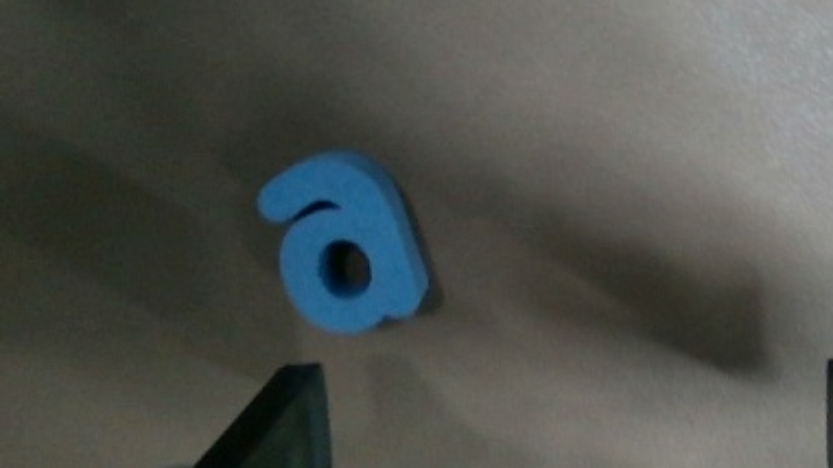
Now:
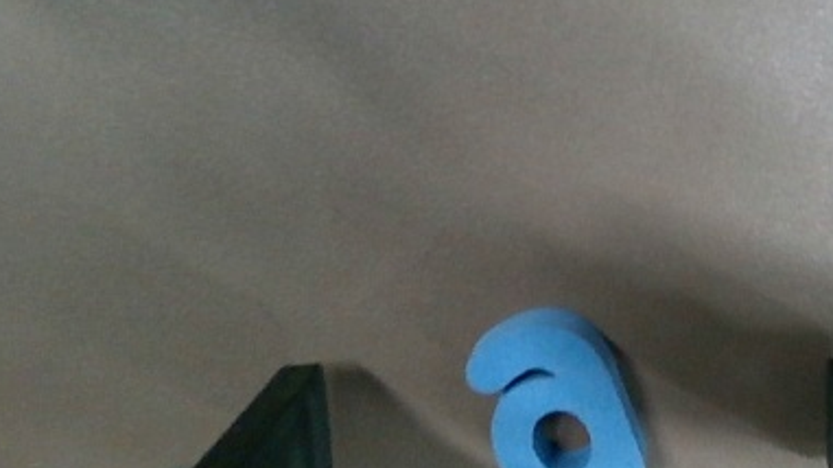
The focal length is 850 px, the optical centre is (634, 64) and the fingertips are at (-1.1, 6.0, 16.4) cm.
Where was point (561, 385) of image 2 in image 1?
[346, 216]
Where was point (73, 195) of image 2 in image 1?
out of view
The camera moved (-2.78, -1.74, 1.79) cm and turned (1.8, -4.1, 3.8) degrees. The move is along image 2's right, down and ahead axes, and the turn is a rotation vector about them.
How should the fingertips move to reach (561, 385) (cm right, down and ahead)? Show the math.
Same point in image 1: (346, 216)
Lens distortion: small
Corrected for the turn = (346, 216) rotated by (-1.8, 4.1, -3.8) degrees = (422, 257)
Disparity in x = 422 − 561 = -139 px
Pixels from centre = 422 − 634 = -212 px
Depth = (focal length × move right − pixels from centre × move ahead) / disparity = (850 × (-2.78) − (-212) × 1.79) / (-139) = (-2363 − (-379.48)) / (-139) = -1983.52 / (-139) = 14.3 cm
Right of the camera = (x − centre x) × depth / focal length = (561 − 634) × 14.3 / 850 = -1.2 cm
Down from the camera = (y − centre y) × depth / focal length = (385 − 64) × 14.3 / 850 = 5.4 cm
Offset = (right, down, depth) − fingertips = (-1.2, 5.4, 14.3) − (-1.1, 6.0, 16.4) = (-0.1, -0.6, -2.1) cm
Between the fingers? yes
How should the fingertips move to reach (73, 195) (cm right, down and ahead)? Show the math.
Same point in image 1: out of view, so can't triangulate
Estimated depth ≈ 15.0 cm
Right of the camera = (x − centre x) × depth / focal length = (73 − 634) × 15.0 / 850 = -9.9 cm
Down from the camera = (y − centre y) × depth / focal length = (195 − 64) × 15.0 / 850 = 2.3 cm
Offset = (right, down, depth) − fingertips = (-9.9, 2.3, 15.0) − (-1.1, 6.0, 16.4) = (-8.8, -3.7, -1.4) cm
Between the fingers? no
